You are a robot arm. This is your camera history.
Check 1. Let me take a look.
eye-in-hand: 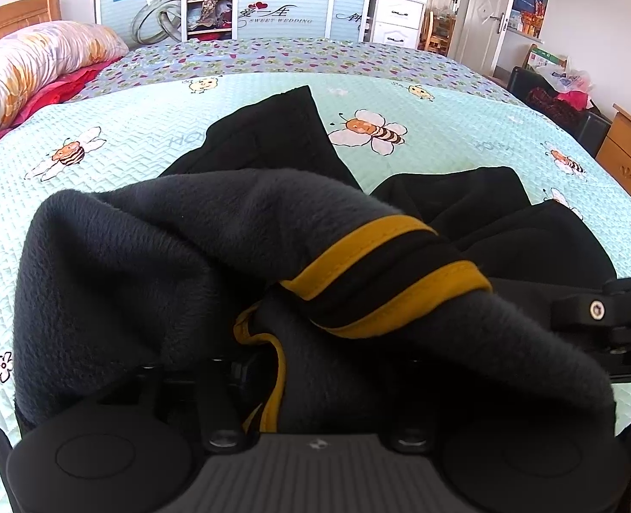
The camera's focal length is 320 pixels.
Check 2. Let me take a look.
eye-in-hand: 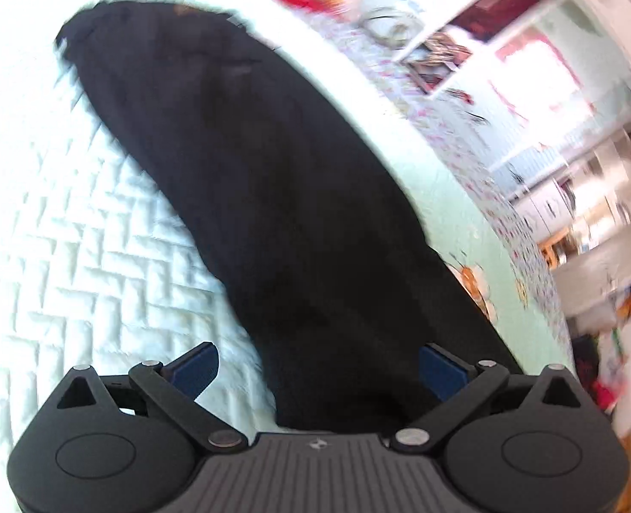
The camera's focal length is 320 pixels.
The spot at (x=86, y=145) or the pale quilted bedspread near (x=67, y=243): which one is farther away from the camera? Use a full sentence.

Of the spot at (x=86, y=145) and the pale quilted bedspread near (x=67, y=243), the one with the larger depth is the spot at (x=86, y=145).

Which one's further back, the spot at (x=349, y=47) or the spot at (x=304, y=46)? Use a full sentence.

Between the spot at (x=304, y=46) and the spot at (x=349, y=47), the one that lies farther from the camera is the spot at (x=349, y=47).

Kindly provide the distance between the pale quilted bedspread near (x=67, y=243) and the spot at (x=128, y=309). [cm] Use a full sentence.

The pale quilted bedspread near (x=67, y=243) and the spot at (x=128, y=309) sit about 4.9 centimeters from each other.

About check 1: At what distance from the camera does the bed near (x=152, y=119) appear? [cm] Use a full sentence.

The camera sees the bed near (x=152, y=119) at a depth of 52.1 centimeters.

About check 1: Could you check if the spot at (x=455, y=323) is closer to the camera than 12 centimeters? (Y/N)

Y

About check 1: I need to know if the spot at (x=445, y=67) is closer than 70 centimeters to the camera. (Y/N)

N

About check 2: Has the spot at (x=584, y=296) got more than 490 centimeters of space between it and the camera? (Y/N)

N

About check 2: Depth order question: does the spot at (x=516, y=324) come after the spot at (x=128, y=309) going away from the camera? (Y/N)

Y

